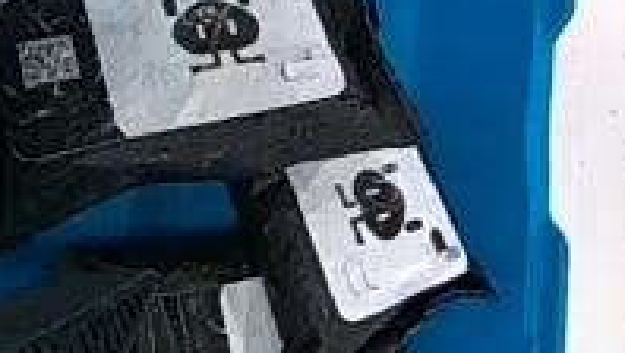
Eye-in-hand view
What's the z-distance of the surface at (254, 121) from the camera in mm? Just the number. Answer: 200
What's the z-distance of the labelled package located at (216, 48) from the camera in mm? Just the number. Answer: 202
What's the z-distance of the surface at (528, 140) from the camera in mm? Just the number. Answer: 259
What's the z-distance of the surface at (307, 26) from the camera in mm? Just the number. Answer: 214
